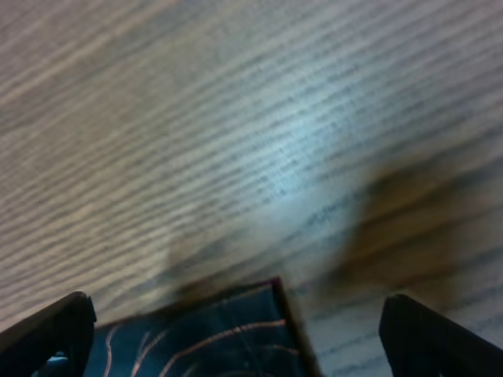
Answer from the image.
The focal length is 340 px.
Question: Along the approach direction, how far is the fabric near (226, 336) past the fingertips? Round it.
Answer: Looks like 0.02 metres.

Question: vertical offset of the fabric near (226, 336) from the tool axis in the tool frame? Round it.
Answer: Move the gripper 0.03 metres down.

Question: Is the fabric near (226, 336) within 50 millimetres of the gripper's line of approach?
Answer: yes

